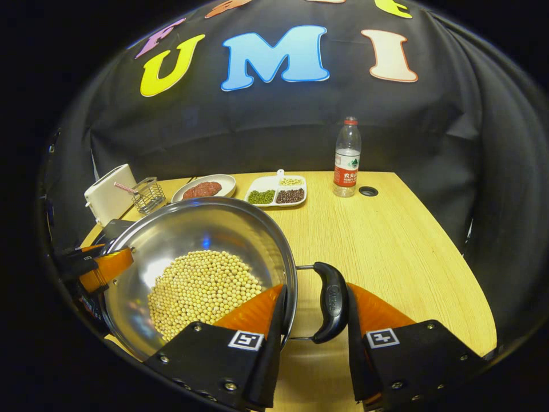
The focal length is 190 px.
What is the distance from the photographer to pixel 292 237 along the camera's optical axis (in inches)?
14.16

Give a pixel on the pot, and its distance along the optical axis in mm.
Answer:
[200,251], 262 mm

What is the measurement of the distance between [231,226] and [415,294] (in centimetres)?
29.6

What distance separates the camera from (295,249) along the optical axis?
0.329m

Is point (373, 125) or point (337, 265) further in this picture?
point (373, 125)

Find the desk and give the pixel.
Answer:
[401,246]

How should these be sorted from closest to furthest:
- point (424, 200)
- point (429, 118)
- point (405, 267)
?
point (405, 267) → point (429, 118) → point (424, 200)

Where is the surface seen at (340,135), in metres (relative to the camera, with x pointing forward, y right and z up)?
(0.389, 0.150, 0.192)

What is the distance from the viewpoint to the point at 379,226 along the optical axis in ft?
1.108

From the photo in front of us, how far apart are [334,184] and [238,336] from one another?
0.452 meters

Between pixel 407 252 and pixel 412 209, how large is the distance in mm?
166

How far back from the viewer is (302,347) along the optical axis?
16.3cm

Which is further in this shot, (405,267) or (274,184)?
(274,184)

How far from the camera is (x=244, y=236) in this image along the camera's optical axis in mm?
232

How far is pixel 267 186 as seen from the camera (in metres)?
0.535

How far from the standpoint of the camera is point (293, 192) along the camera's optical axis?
1.597 feet

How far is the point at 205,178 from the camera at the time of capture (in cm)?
60.8

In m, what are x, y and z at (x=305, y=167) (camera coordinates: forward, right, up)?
(0.619, 0.103, 0.150)

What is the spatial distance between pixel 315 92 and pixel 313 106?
2.07 inches
